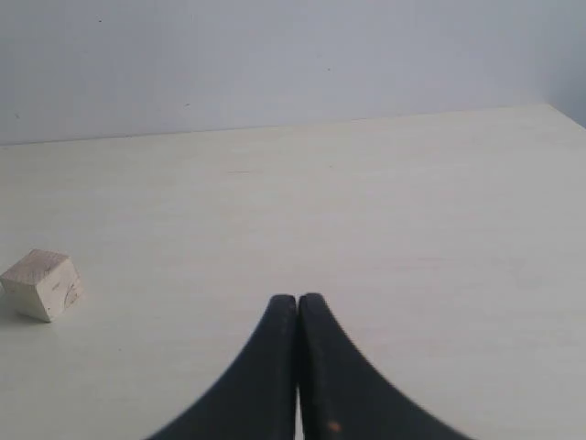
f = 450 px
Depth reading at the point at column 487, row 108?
Approximately 696 millimeters
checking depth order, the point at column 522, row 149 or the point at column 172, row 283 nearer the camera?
The point at column 172, row 283
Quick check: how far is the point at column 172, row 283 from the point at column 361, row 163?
Approximately 292 millimeters
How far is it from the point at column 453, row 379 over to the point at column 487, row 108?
Approximately 502 millimeters
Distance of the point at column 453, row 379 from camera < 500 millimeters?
Yes
